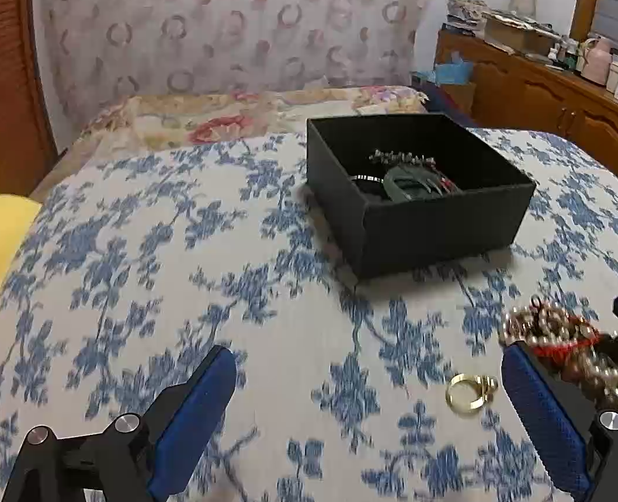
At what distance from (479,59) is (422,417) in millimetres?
2047

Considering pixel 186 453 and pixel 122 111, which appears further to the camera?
pixel 122 111

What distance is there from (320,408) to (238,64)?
2.062 meters

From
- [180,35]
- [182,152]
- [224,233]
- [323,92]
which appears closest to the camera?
[224,233]

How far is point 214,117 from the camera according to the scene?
1.167 m

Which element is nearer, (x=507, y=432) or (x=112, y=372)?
(x=507, y=432)

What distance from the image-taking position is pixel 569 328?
0.541ft

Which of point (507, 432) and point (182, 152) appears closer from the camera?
point (507, 432)

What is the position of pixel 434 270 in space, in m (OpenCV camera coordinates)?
(0.082, 0.013, 0.225)

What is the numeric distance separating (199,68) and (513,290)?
2046 millimetres

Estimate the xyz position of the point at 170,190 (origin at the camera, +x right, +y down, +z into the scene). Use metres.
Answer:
(-0.125, -0.053, 0.301)

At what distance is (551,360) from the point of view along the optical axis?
15.0 centimetres

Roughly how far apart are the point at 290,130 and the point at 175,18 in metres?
1.216

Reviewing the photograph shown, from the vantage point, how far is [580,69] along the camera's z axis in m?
1.217

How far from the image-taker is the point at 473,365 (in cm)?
17.0

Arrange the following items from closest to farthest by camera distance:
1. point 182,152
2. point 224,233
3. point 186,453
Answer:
point 186,453 → point 224,233 → point 182,152

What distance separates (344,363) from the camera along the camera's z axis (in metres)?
0.177

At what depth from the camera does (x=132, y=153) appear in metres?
0.941

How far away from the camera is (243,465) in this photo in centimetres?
13.7

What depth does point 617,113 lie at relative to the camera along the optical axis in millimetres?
911

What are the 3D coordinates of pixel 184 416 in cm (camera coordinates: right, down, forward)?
(-3.3, 4.1, 8.0)

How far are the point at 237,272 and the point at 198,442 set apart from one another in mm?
147

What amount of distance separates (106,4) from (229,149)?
6.266 ft
